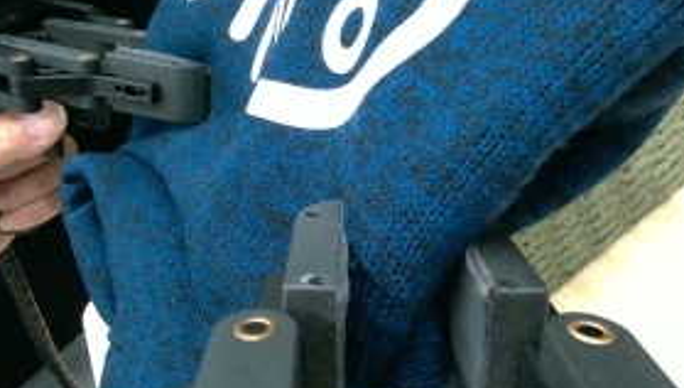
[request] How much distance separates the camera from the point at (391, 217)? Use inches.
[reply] 3.3 in
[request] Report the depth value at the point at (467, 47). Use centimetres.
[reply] 8.5 cm
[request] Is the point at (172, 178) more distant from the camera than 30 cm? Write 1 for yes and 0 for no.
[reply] 0
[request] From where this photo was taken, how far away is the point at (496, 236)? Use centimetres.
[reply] 8.6 cm
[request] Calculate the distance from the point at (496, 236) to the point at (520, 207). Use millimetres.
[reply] 12 mm
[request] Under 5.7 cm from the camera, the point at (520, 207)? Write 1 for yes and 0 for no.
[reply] 0
